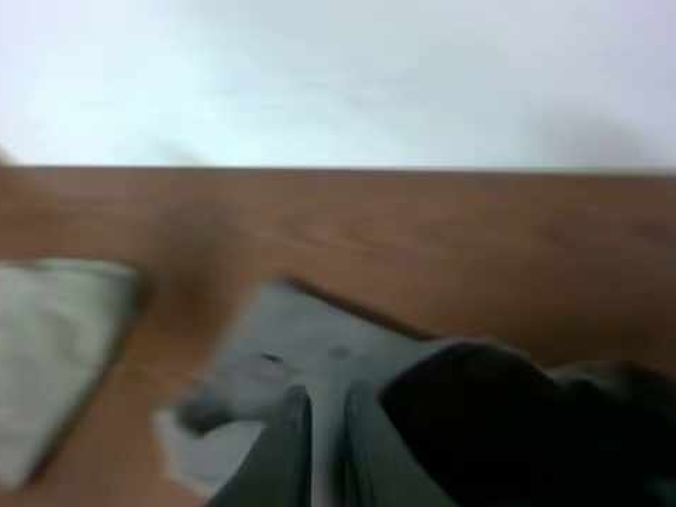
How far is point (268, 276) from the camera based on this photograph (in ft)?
1.915

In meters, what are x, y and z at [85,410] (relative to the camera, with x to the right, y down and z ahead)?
(-0.310, 0.193, 0.547)

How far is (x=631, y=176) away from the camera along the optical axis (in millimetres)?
518

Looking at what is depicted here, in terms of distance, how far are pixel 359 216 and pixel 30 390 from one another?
469 millimetres

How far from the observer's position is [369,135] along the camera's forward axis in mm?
586

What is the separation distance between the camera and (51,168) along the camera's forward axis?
892 mm

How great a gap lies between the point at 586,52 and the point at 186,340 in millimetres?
528

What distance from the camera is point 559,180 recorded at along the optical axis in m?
0.541

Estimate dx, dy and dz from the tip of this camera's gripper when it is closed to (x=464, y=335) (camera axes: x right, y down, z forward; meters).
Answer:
(0.132, 0.050, 0.376)

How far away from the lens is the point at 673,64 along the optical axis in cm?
40.8

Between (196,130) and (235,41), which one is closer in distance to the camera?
(235,41)

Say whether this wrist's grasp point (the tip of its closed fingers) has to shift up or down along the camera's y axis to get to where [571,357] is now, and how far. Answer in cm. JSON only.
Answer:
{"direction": "down", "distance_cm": 6.2}

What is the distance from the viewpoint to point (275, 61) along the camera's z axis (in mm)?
526

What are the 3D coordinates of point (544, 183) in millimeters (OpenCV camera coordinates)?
(243, -82, 545)

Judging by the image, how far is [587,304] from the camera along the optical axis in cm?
45.4

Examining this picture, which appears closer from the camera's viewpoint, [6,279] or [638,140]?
[638,140]

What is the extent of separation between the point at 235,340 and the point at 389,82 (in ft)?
1.133

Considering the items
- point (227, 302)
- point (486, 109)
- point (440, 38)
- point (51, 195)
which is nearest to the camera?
point (440, 38)

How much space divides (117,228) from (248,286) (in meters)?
0.290

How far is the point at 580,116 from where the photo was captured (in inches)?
18.78

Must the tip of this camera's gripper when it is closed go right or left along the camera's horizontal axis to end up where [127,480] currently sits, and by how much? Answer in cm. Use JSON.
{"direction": "left", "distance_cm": 22.4}

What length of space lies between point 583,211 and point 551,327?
14.7cm

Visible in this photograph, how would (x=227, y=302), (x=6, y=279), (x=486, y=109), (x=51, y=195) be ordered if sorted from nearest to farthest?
(x=486, y=109) → (x=227, y=302) → (x=6, y=279) → (x=51, y=195)

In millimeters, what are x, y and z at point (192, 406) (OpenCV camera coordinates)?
(-165, 173, 511)

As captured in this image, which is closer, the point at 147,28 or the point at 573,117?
the point at 573,117

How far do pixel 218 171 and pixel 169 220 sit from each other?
0.112 m

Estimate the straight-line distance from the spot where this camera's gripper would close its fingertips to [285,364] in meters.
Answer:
0.426
